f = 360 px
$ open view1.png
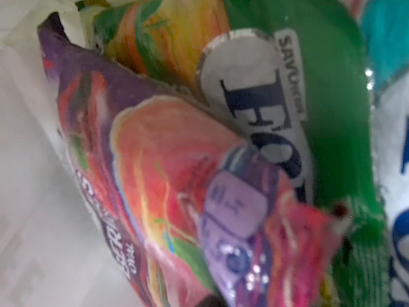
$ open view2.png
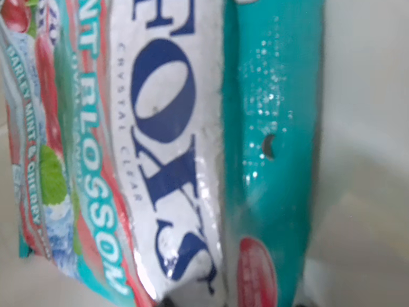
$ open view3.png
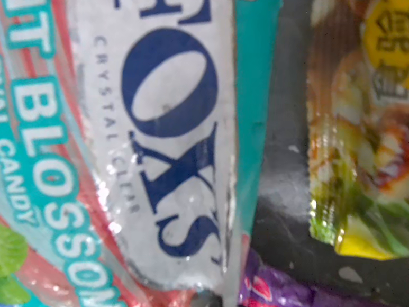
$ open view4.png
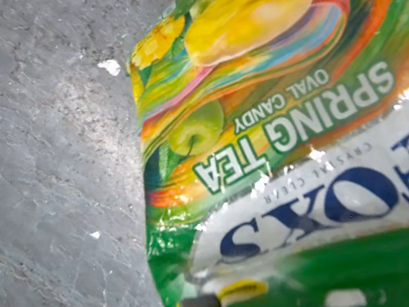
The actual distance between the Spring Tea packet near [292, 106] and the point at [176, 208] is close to 0.05 metres.
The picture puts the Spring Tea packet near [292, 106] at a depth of 0.11 metres.
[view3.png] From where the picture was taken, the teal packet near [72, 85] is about 0.08 metres away.
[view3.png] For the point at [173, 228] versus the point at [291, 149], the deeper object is the point at [291, 149].
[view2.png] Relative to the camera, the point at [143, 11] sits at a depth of 0.08 metres.
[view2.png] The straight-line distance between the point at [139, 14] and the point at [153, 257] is 0.06 metres.
